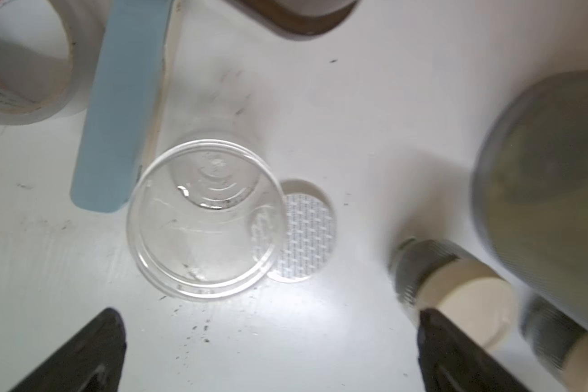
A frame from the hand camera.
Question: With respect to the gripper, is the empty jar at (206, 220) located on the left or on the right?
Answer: left

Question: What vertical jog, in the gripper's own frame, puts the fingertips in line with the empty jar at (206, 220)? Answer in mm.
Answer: down 87 mm

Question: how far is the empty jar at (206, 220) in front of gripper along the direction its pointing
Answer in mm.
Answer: 158 mm

